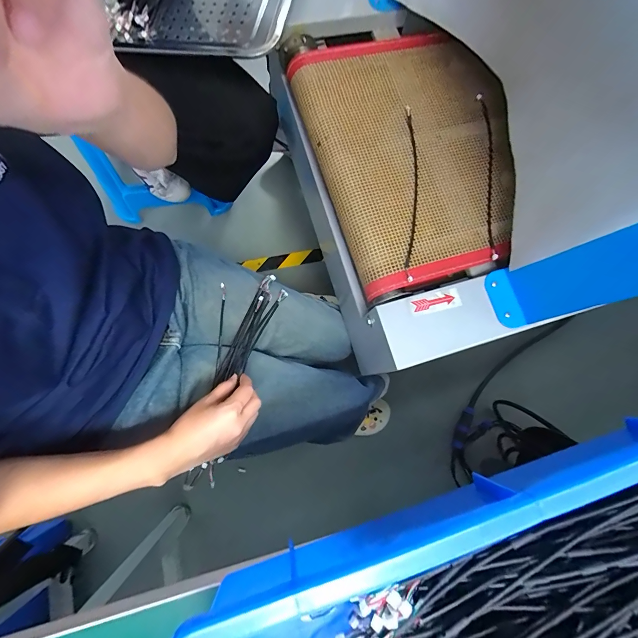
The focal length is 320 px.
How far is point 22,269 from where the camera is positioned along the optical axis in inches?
10.25

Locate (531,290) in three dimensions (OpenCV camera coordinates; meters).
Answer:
(0.267, -0.036, 0.407)

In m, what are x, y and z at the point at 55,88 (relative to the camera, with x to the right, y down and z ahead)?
(-0.098, -0.086, 0.121)

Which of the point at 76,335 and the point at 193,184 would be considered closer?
the point at 76,335

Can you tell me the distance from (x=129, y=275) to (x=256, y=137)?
12.52 inches

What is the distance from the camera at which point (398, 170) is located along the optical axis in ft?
1.562

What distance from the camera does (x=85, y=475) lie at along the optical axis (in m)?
0.309

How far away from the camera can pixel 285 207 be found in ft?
3.534

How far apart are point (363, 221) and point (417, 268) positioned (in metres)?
0.101

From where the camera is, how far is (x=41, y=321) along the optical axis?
0.280 metres

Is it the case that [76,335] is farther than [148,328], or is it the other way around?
[148,328]

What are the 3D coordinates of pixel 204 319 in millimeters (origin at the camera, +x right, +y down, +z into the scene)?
(-169, 1, 480)

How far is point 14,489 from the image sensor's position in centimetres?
28.5

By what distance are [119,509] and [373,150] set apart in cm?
100.1

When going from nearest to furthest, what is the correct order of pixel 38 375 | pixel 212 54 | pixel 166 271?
pixel 38 375
pixel 166 271
pixel 212 54

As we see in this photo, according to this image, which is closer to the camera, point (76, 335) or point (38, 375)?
point (38, 375)

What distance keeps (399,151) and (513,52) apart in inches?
6.54

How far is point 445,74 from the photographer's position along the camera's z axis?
0.569m

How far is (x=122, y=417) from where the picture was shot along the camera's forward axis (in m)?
0.392

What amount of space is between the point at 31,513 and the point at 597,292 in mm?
588

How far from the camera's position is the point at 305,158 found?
565 millimetres

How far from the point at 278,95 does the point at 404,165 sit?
0.341m

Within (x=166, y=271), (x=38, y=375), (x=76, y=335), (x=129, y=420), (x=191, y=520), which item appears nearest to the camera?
(x=38, y=375)
